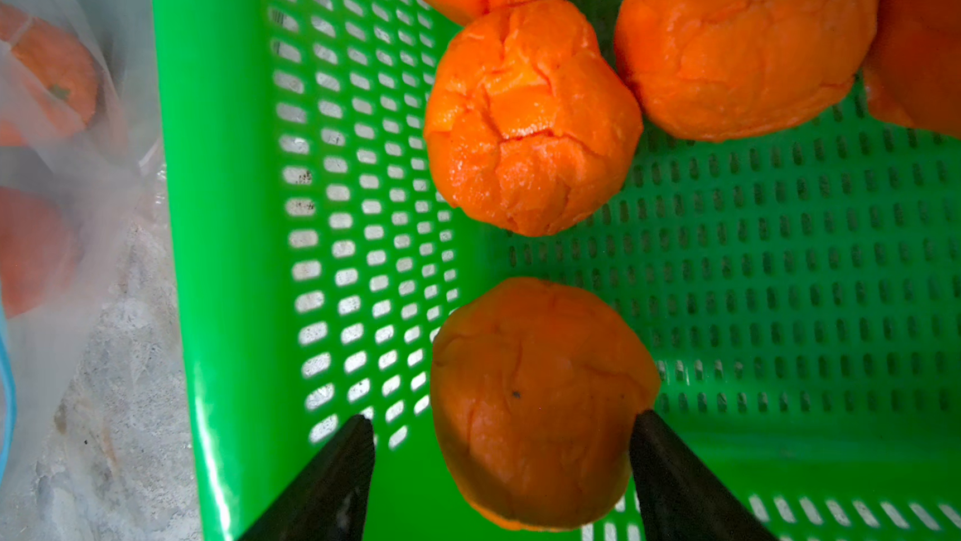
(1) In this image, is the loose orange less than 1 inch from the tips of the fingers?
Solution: yes
